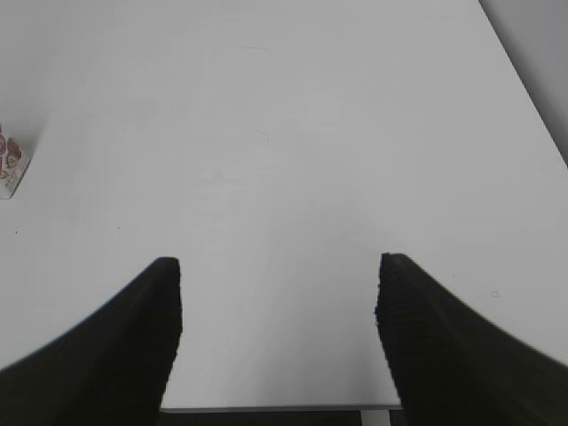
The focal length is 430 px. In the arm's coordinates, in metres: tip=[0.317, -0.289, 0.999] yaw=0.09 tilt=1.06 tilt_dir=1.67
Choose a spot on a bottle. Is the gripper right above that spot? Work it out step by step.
Bottle: pixel (10, 163)
Going straight down, the gripper lands: below the image
Gap right in the image: about -0.258 m
Gap up in the image: about 0.229 m
Image right, in the arm's axes = (cos(yaw), sin(yaw)) = (cos(0.09), sin(0.09)) = (0.996, 0.090)
Image up, in the arm's axes = (-sin(yaw), cos(yaw)) = (-0.090, 0.996)
Move = gap right * image right + gap up * image up = -0.258 * (0.996, 0.090) + 0.229 * (-0.090, 0.996) = (-0.278, 0.205) m
Target = tip + move = (0.317, -0.289) + (-0.278, 0.205) = (0.039, -0.084) m
Length of the move = sqrt((-0.278)^2 + 0.205^2) = 0.345 m
Lined up (within 0.02 m)? 0.345 >= 0.02, so no
